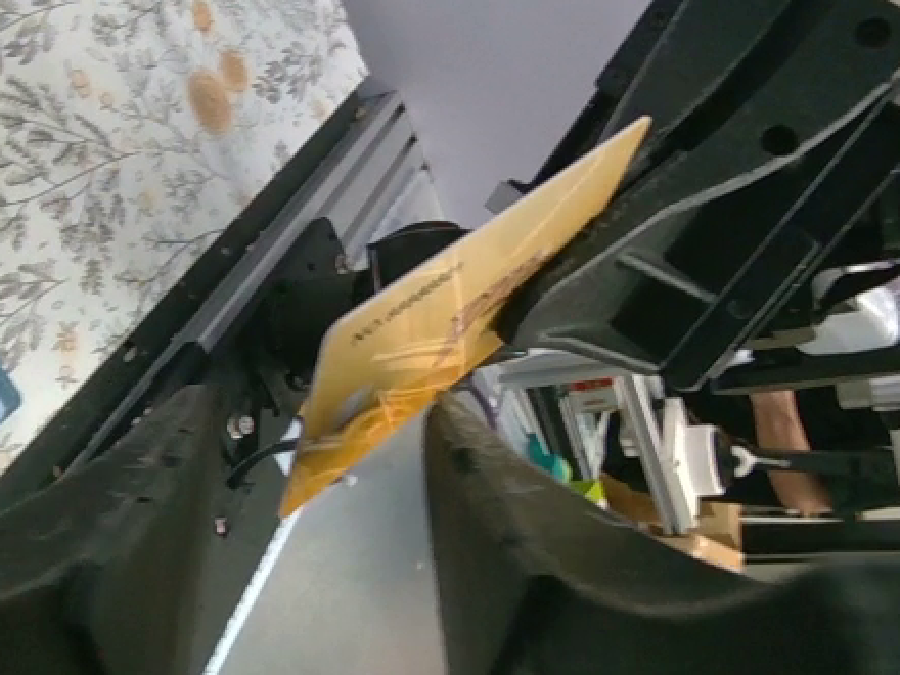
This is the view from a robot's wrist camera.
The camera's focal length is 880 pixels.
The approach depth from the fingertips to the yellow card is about 0.009 metres.
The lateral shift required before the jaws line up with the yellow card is 0.016 metres right.
